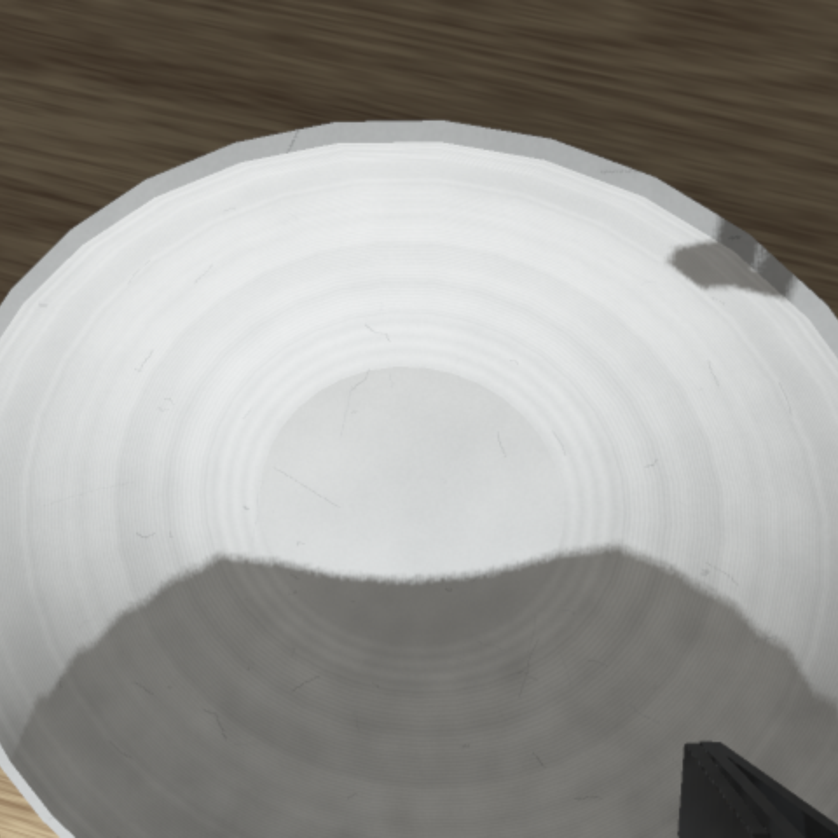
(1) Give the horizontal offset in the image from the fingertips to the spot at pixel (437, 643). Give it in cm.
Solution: Measured left/right from the fingertips, the spot at pixel (437, 643) sits 2.6 cm right.
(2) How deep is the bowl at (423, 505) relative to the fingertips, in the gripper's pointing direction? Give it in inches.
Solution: The bowl at (423, 505) lies ahead of the gripper tips, along the gripper axis, by 3.4 in.
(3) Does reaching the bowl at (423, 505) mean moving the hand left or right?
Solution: For alignment with the bowl at (423, 505), the direction of travel is right.
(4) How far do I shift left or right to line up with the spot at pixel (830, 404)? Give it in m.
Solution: To line the gripper up with the spot at pixel (830, 404), it needs to move 0.080 m right.
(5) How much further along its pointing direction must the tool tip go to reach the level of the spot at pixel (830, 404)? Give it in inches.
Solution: To be level with the spot at pixel (830, 404), the gripper must still advance 0.9 in.
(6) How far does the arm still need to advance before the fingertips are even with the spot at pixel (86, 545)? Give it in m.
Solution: The along-axis distance from the fingertips to the spot at pixel (86, 545) works out to 0.075 m.
